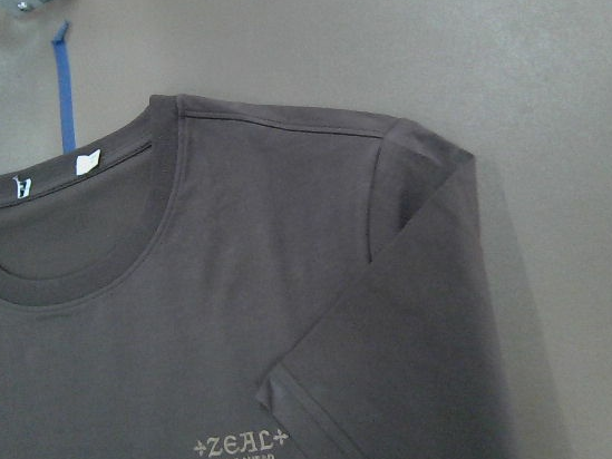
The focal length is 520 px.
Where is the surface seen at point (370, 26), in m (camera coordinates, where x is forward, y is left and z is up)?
(0.289, -0.036, 0.115)

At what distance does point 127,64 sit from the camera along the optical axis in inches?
13.23

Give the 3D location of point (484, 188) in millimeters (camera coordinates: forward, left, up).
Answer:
(259, -89, 20)

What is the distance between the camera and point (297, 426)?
0.873ft

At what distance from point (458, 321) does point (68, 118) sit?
278 mm

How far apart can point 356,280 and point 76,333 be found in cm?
17.9

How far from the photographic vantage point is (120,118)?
331 mm

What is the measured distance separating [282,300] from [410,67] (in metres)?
0.144

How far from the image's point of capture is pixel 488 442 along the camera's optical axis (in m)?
0.240

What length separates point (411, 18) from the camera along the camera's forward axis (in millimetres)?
283

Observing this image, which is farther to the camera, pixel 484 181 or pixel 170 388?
pixel 170 388

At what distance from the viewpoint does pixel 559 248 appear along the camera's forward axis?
244 mm

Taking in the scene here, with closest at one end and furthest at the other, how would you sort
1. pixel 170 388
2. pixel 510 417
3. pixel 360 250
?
pixel 510 417, pixel 360 250, pixel 170 388

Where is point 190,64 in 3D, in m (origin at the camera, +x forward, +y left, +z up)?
(0.321, 0.073, 0.104)

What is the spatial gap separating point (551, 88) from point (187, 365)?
0.793 feet

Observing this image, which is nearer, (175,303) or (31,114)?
(175,303)

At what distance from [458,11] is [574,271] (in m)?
0.147

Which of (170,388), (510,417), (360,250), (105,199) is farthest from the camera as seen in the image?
(105,199)

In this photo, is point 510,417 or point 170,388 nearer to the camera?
point 510,417

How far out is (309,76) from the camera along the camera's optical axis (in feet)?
0.971

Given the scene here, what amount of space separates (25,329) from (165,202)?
12.6cm

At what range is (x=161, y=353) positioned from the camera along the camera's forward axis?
0.975 ft

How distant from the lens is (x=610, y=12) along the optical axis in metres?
0.253
